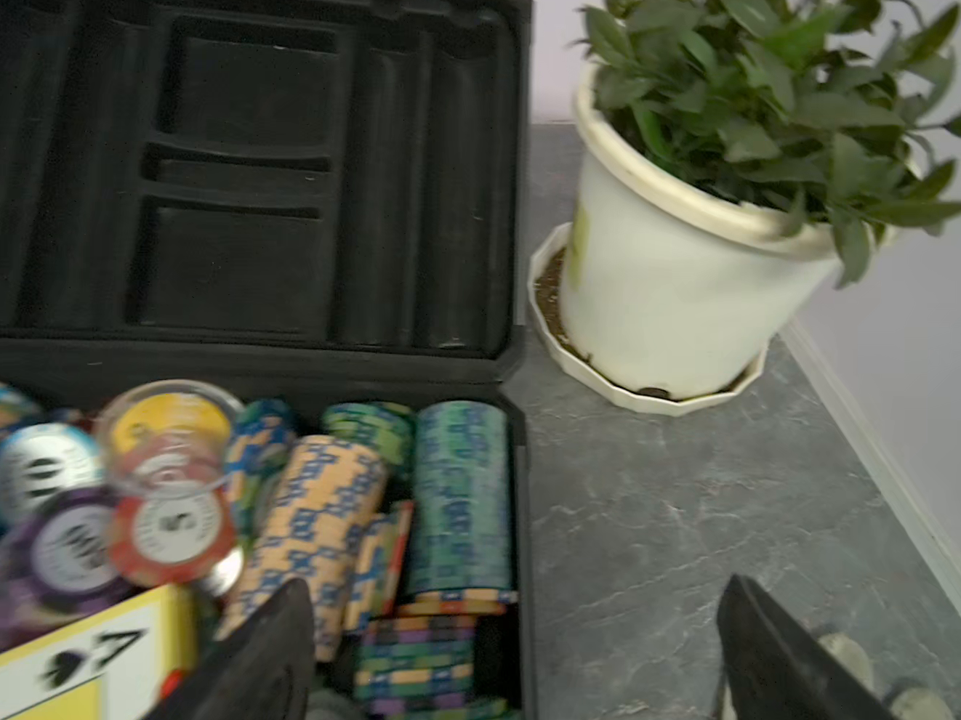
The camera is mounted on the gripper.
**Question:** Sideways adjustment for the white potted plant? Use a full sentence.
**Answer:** Seen from the wrist camera, the white potted plant is offset from the fingertips by 8.7 cm to the right.

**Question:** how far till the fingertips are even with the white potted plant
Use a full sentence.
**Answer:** The approach depth from the fingertips to the white potted plant is about 13.1 cm.

